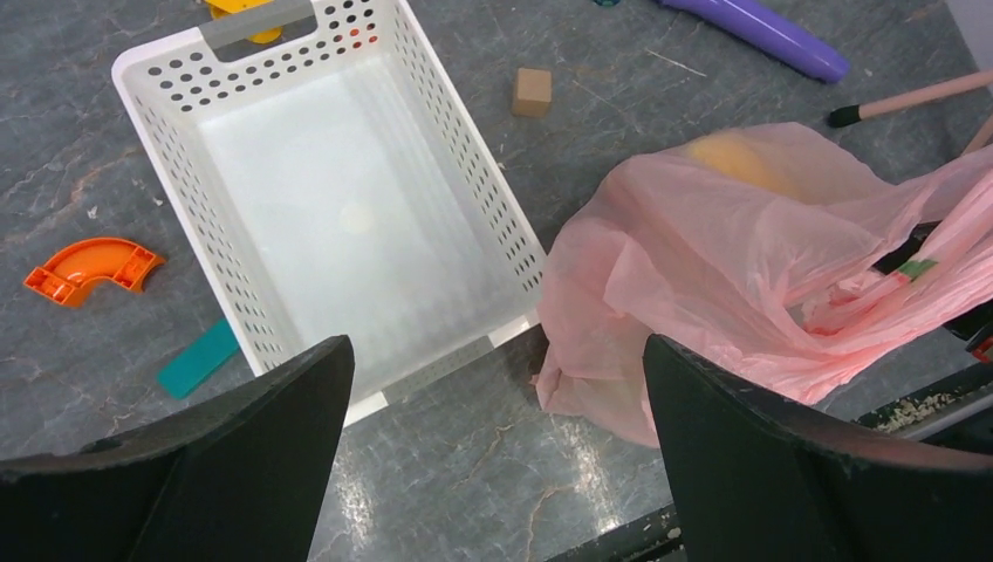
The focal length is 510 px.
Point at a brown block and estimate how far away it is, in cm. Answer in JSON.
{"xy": [532, 84], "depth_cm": 44.8}
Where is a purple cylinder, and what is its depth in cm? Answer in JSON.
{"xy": [767, 38], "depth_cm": 50.8}
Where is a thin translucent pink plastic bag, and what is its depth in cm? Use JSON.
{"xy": [712, 262], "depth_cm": 26.1}
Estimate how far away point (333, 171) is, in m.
0.431
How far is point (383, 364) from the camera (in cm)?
41.0
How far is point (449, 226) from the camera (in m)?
0.439
